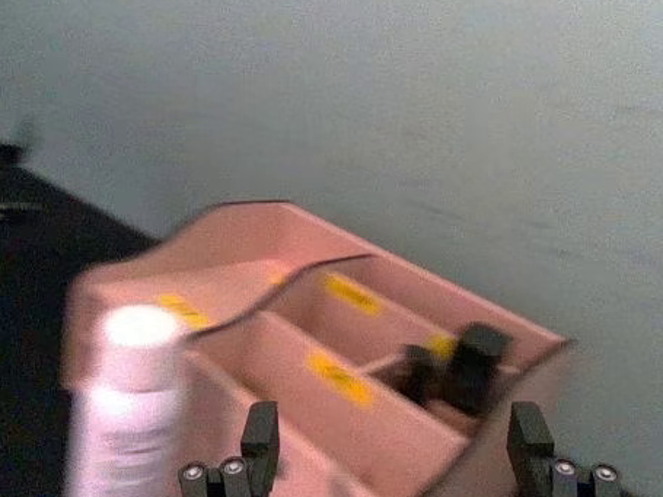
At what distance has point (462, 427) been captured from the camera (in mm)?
313

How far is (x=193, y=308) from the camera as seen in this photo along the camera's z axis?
411 mm

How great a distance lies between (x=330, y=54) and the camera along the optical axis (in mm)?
554

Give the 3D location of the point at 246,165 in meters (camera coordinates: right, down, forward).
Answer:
(-0.092, -0.092, 0.638)

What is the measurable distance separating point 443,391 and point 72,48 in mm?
709

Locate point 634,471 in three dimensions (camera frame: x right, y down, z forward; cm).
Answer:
(24.8, 18.3, 45.5)

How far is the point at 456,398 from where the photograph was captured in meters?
0.314

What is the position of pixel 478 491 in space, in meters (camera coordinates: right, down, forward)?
(0.084, 0.138, 0.322)

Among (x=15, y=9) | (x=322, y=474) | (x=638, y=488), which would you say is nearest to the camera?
(x=322, y=474)

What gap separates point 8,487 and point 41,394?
89mm

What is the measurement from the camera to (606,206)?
0.433m

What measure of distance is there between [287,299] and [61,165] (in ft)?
1.921

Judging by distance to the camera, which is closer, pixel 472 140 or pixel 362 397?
pixel 362 397

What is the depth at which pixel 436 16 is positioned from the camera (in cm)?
48.5

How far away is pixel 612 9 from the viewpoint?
40.6 centimetres

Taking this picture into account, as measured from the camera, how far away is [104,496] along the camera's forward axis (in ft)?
0.860

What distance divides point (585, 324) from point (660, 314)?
5.8 cm

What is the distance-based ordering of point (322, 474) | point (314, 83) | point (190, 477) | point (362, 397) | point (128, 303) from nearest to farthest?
point (190, 477), point (322, 474), point (362, 397), point (128, 303), point (314, 83)

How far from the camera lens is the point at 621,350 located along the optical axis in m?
0.445

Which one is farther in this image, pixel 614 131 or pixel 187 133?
pixel 187 133

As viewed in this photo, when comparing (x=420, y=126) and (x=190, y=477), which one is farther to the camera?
(x=420, y=126)

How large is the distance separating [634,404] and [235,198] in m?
0.448

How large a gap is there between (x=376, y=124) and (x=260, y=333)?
0.809ft
